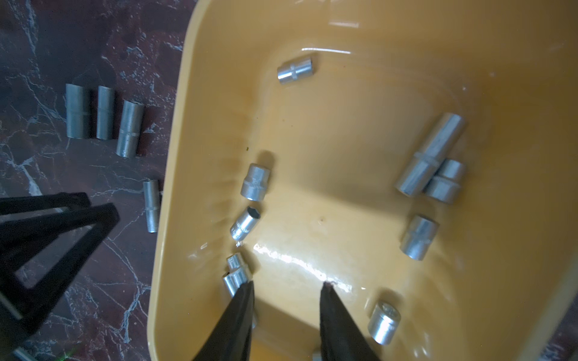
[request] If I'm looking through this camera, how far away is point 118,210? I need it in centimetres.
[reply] 21.6cm or so.
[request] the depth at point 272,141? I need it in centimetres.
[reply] Roughly 15.3cm from the viewpoint.
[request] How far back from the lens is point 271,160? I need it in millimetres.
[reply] Its depth is about 154mm.
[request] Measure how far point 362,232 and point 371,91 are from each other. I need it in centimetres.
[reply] Around 8.8cm.
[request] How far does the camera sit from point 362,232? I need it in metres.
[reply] 0.143m.
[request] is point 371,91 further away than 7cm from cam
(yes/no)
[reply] yes
